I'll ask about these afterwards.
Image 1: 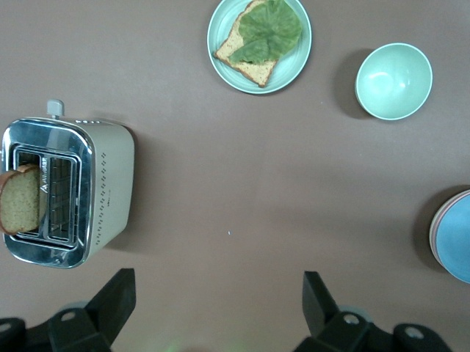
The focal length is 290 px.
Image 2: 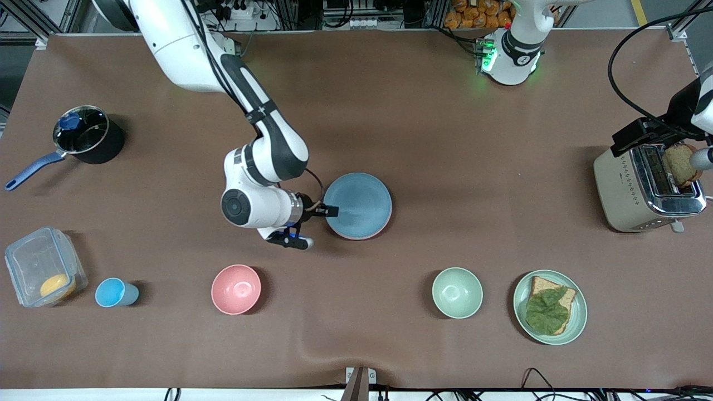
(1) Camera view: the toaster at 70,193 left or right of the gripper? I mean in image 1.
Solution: left
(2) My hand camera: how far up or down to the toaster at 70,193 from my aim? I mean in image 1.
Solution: up 10 mm
